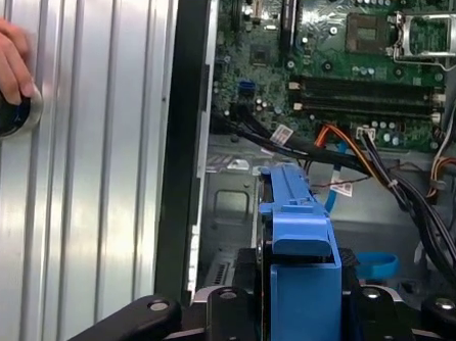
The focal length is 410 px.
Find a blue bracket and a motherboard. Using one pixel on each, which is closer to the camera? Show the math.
Blue bracket: pixel (306, 283), depth ≈ 12.0 cm
Motherboard: pixel (335, 17), depth ≈ 42.6 cm
Depths: 12.0 < 42.6
Answer: blue bracket
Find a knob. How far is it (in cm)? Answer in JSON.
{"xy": [8, 119], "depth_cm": 40.4}
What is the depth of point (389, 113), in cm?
41.5
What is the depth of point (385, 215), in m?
0.43
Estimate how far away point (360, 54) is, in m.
0.42
